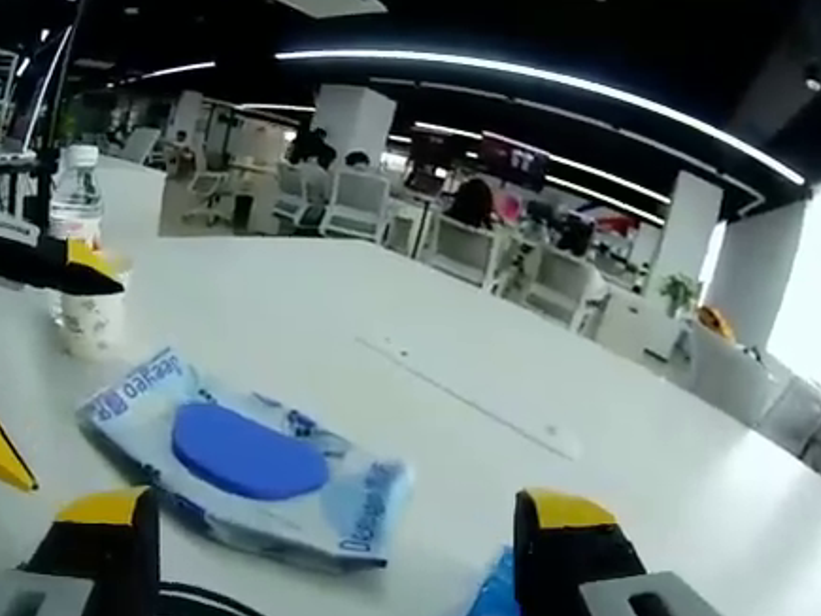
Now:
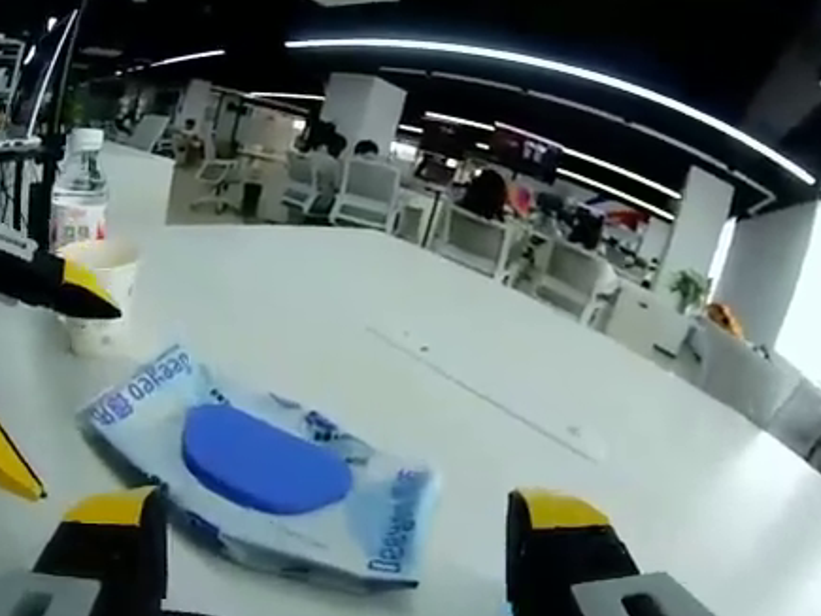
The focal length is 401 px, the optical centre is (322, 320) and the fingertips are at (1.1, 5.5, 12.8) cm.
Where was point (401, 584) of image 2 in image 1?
[370, 563]
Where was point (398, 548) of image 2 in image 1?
[369, 531]
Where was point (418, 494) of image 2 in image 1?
[389, 484]
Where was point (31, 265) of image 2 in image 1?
[35, 250]
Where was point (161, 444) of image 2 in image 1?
[153, 438]
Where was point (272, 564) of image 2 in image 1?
[254, 544]
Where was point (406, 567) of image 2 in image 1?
[375, 547]
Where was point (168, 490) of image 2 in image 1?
[159, 476]
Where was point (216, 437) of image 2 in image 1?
[204, 432]
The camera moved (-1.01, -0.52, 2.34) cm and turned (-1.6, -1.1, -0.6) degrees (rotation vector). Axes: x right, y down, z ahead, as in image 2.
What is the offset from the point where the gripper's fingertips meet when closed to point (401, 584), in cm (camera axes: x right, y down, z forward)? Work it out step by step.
In image 1: (370, 563)
Lens distortion: too large to triangulate
Depth ≈ 16.0 cm
Right of the camera ≈ 3.8 cm
Down from the camera ≈ 12.8 cm
Offset = (right, down, depth) − fingertips = (3.8, 12.8, 16.0) − (1.1, 5.5, 12.8) = (2.7, 7.3, 3.2) cm
Between the fingers? no
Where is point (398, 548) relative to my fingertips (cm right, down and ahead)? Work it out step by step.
In image 1: (369, 531)
Lens distortion: too large to triangulate
Depth ≈ 17.9 cm
Right of the camera ≈ 3.9 cm
Down from the camera ≈ 11.7 cm
Offset = (right, down, depth) − fingertips = (3.9, 11.7, 17.9) − (1.1, 5.5, 12.8) = (2.8, 6.2, 5.1) cm
Between the fingers? no
